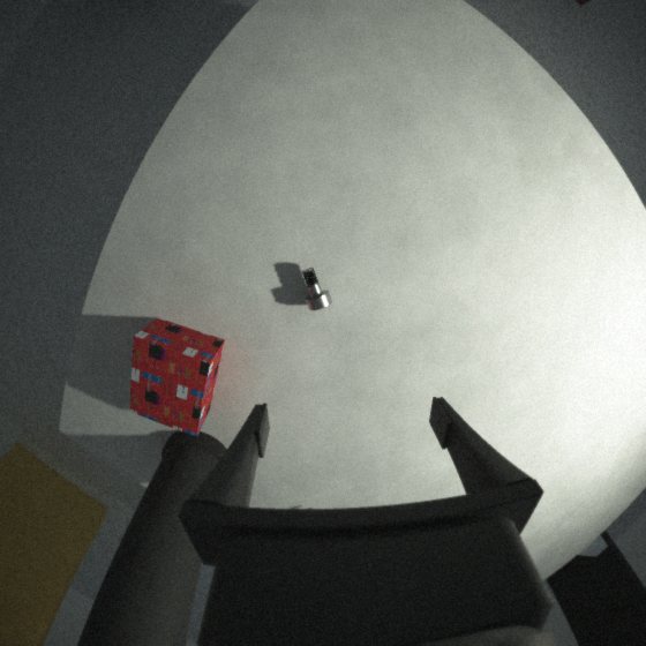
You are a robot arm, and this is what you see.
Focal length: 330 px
The z-distance from the camera to the bolt at pixel x=315, y=291 is 288 mm.
In camera coordinates, pixel x=466, y=331 has a depth of 325 mm.
From pixel x=235, y=310 to the bolt at pixel x=315, y=291 it is 83 mm.
